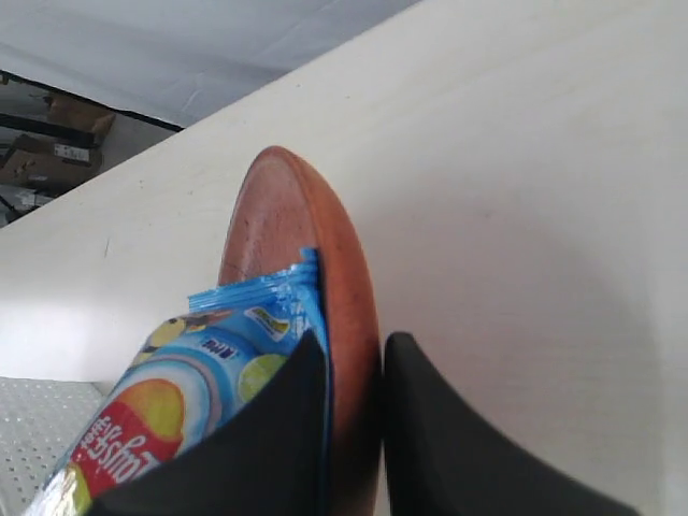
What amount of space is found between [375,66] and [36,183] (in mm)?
2481

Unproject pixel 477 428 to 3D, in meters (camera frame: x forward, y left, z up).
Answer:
(0.077, -0.020, -0.028)

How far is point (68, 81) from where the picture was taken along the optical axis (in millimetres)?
944

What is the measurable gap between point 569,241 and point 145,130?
2086mm

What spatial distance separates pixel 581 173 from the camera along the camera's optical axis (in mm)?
167

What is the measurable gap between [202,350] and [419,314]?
9.7 cm

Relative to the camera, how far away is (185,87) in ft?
3.172

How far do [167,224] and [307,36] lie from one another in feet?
1.811

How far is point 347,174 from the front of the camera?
0.245 m

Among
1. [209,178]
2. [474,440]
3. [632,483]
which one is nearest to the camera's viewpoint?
[474,440]

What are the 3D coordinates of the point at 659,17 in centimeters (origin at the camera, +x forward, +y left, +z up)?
(15.8, -9.4, 6.5)

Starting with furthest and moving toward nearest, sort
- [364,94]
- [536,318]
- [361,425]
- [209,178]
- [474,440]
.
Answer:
[209,178], [364,94], [536,318], [361,425], [474,440]

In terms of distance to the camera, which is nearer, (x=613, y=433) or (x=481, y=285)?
(x=613, y=433)

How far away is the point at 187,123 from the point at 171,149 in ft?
2.481

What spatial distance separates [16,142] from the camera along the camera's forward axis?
225.2 centimetres

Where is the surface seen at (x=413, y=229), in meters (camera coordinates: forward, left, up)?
(0.211, -0.028, 0.003)

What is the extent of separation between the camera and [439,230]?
7.94 inches

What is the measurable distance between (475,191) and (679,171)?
2.52 inches

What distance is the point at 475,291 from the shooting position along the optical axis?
7.31 inches

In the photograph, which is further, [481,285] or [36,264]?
[36,264]

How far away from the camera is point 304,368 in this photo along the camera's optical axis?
0.096 m

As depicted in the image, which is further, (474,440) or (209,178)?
(209,178)

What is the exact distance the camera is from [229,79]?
0.938 meters
